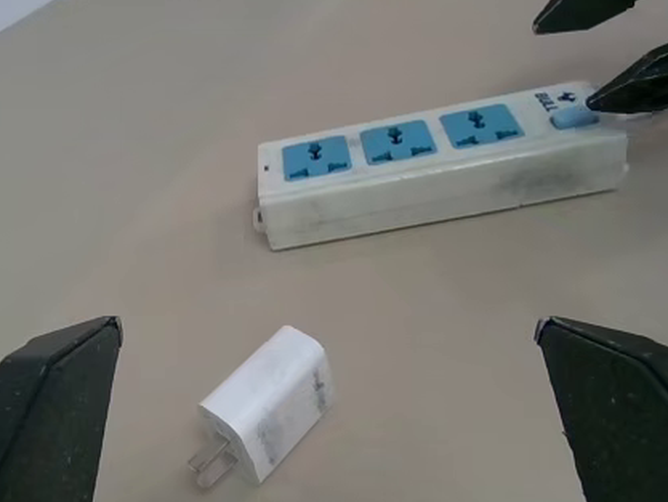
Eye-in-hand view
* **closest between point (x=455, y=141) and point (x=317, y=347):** point (x=317, y=347)
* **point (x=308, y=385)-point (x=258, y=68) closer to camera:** point (x=308, y=385)
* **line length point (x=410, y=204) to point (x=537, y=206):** 6.2 cm
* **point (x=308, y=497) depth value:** 21.2 cm
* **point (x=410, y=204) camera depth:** 31.1 cm
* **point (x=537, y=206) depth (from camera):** 31.8 cm
